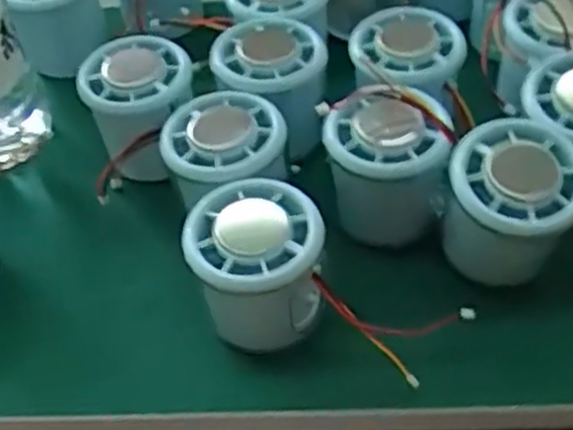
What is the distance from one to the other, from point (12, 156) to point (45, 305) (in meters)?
0.089

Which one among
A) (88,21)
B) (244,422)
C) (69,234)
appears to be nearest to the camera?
(244,422)

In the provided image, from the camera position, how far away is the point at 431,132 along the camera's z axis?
0.342 m

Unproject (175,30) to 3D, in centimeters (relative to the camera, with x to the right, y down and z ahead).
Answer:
(-6.4, -10.7, 45.2)

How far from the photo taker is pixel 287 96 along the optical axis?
378mm

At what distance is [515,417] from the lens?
0.325 meters

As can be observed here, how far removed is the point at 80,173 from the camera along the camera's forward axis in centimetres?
42.7

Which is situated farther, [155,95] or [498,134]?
[155,95]

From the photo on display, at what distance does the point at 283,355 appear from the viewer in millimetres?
344

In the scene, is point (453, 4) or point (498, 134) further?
point (453, 4)

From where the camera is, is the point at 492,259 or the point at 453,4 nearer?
the point at 492,259

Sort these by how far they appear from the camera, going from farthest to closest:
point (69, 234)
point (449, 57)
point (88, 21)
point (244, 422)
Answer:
point (88, 21), point (69, 234), point (449, 57), point (244, 422)

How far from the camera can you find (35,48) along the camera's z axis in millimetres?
454

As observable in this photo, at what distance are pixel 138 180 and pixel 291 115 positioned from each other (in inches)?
3.61

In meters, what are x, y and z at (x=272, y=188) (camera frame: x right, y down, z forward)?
(-0.006, -0.011, 0.324)

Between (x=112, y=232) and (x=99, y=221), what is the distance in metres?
0.011

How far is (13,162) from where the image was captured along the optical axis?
425mm

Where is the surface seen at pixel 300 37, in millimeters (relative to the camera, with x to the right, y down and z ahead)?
(7, -88, 386)

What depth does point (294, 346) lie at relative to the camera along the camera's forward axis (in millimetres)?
343

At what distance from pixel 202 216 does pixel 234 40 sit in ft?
0.354

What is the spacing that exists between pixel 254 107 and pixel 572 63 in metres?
0.150

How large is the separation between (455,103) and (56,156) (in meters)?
0.217

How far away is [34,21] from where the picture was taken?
43.9 cm
